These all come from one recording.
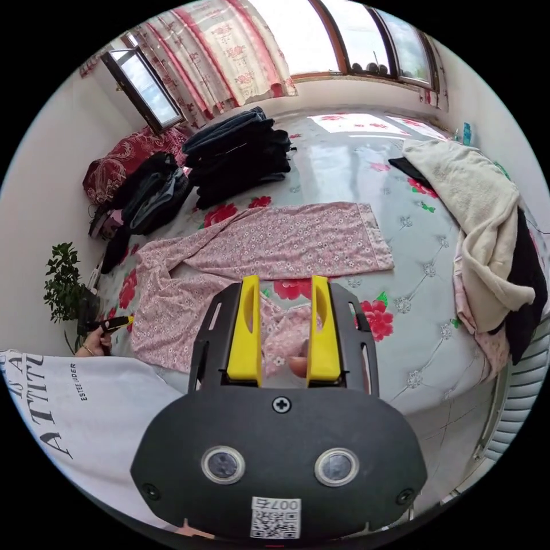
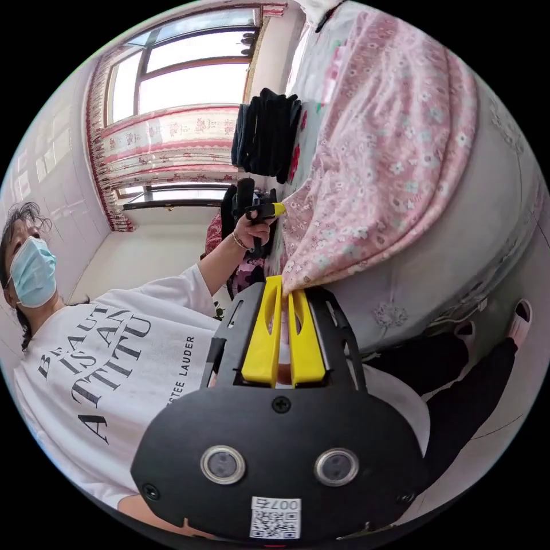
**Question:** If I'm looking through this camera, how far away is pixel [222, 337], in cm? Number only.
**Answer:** 7.4

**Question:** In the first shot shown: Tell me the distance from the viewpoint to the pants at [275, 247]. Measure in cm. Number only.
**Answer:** 39.0

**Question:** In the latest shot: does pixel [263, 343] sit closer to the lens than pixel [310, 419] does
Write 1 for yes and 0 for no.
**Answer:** 0

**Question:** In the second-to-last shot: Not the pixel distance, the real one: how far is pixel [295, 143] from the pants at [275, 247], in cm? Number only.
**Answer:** 71.0

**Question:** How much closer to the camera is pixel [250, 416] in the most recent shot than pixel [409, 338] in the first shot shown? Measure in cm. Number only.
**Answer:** 17.6

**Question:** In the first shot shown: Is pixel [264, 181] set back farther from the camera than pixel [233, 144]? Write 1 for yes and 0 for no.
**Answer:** 1

